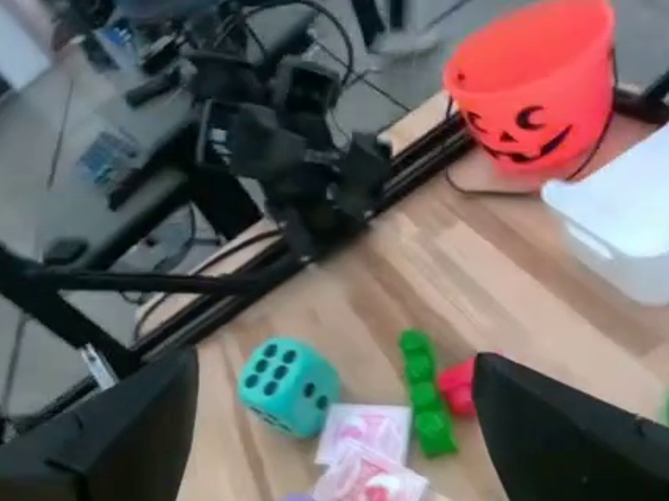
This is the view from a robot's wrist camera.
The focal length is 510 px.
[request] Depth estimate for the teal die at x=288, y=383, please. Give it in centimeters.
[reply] The camera is 51.2 cm from the teal die at x=288, y=383.
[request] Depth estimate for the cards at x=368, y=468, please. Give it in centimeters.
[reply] The camera is 45.7 cm from the cards at x=368, y=468.
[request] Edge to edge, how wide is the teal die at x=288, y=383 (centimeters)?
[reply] Around 9.8 cm across.
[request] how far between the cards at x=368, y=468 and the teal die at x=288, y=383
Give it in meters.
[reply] The distance is about 0.112 m.
